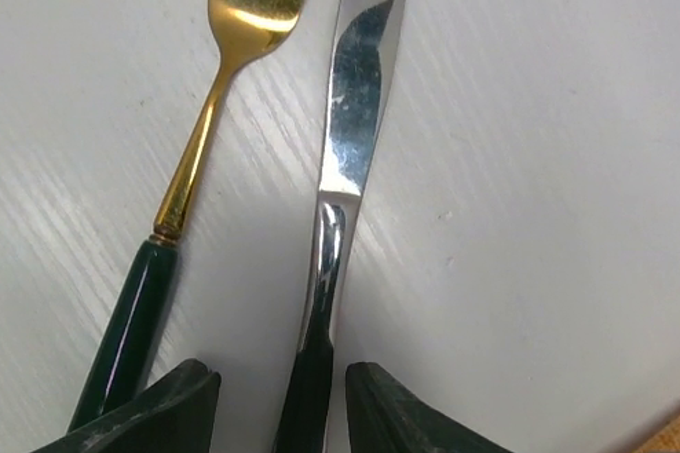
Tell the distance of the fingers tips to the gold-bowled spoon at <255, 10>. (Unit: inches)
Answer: approx. 4 inches
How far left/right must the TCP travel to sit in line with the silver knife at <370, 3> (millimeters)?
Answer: 24 millimeters to the right
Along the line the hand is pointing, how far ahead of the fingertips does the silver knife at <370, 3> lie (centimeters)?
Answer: approx. 7 centimeters
